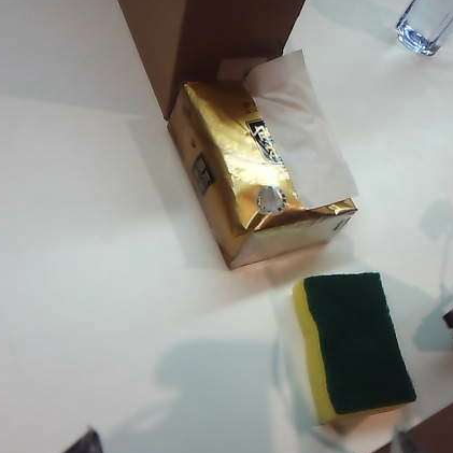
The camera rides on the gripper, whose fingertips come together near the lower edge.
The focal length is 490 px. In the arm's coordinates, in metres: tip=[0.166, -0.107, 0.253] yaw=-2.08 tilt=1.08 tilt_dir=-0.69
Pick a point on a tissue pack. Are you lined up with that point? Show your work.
Tissue pack: at (257, 172)
Where the gripper would land if lowered vertically: below the picture
Error right in the picture ~ 0.035 m
Error up in the picture ~ 0.216 m
Picture right, in the arm's axes = (cos(yaw), sin(yaw)) = (cos(-2.08), sin(-2.08)) = (-0.487, -0.873)
Picture up, in the arm's axes = (-sin(yaw), cos(yaw)) = (0.873, -0.487)
Move = error right * picture right + error up * picture up = 0.035 * (-0.487, -0.873) + 0.216 * (0.873, -0.487) = (0.172, -0.136) m
Target = tip + move = (0.166, -0.107) + (0.172, -0.136) = (0.338, -0.243) m
Length of the move = sqrt(0.172**2 + (-0.136)**2) = 0.219 m
Lined up (within 0.02 m)? 0.219 >= 0.02, so no
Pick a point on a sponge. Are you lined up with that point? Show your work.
Sponge: at (354, 345)
Where the gripper would land if lowered vertically: below the picture
Error right in the picture ~ 0.128 m
Error up in the picture ~ 0.114 m
Picture right, in the arm's axes = (cos(yaw), sin(yaw)) = (cos(-2.08), sin(-2.08)) = (-0.487, -0.873)
Picture up, in the arm's axes = (-sin(yaw), cos(yaw)) = (0.873, -0.487)
Move = error right * picture right + error up * picture up = 0.128 * (-0.487, -0.873) + 0.114 * (0.873, -0.487) = (0.037, -0.167) m
Target = tip + move = (0.166, -0.107) + (0.037, -0.167) = (0.203, -0.274) m
Length of the move = sqrt(0.037**2 + (-0.167)**2) = 0.171 m
Lined up (within 0.02 m)? 0.171 >= 0.02, so no
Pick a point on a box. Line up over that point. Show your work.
Box: at (209, 26)
Where the gripper would land if lowered vertically: below the picture
Error right in the picture ~ -0.017 m
Error up in the picture ~ 0.294 m
Picture right, in the arm's axes = (cos(yaw), sin(yaw)) = (cos(-2.08), sin(-2.08)) = (-0.487, -0.873)
Picture up, in the arm's axes = (-sin(yaw), cos(yaw)) = (0.873, -0.487)
Move = error right * picture right + error up * picture up = -0.017 * (-0.487, -0.873) + 0.294 * (0.873, -0.487) = (0.265, -0.128) m
Target = tip + move = (0.166, -0.107) + (0.265, -0.128) = (0.431, -0.235) m
Length of the move = sqrt(0.265**2 + (-0.128)**2) = 0.294 m
Lined up before moving (within 0.02 m)? 0.294 >= 0.02, so no
